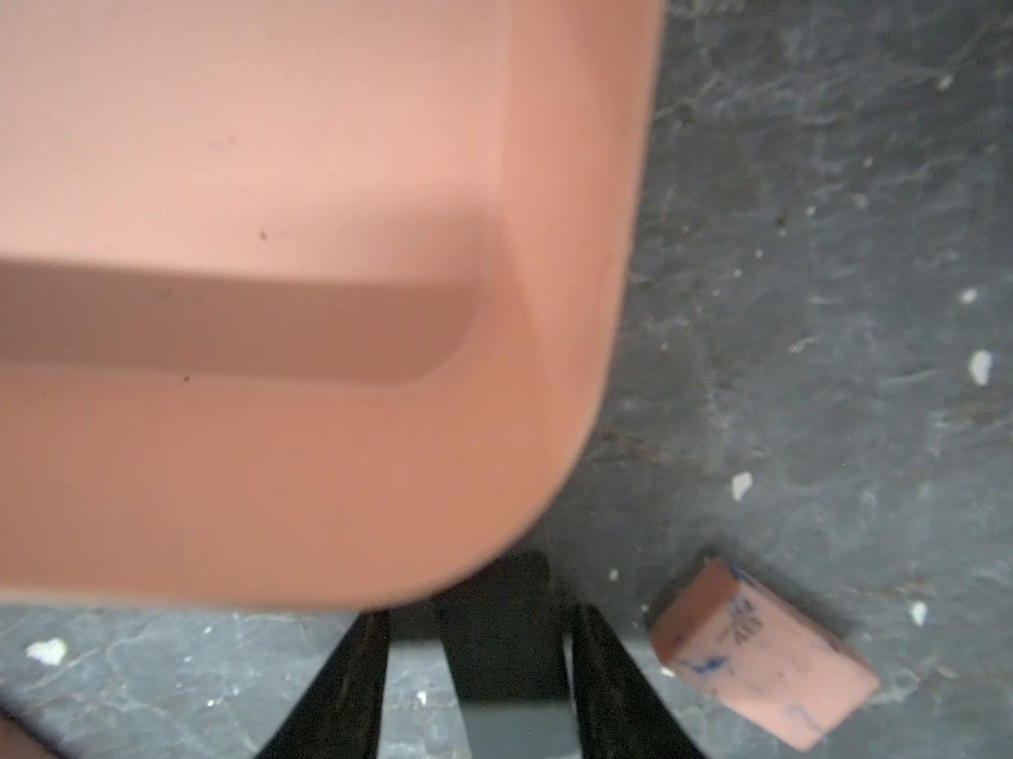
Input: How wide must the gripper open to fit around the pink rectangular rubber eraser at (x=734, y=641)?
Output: About 0.027 metres.
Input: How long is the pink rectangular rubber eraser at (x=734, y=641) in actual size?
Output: It's 0.049 metres long.
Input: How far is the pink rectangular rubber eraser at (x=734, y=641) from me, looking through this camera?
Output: It's 0.093 metres away.
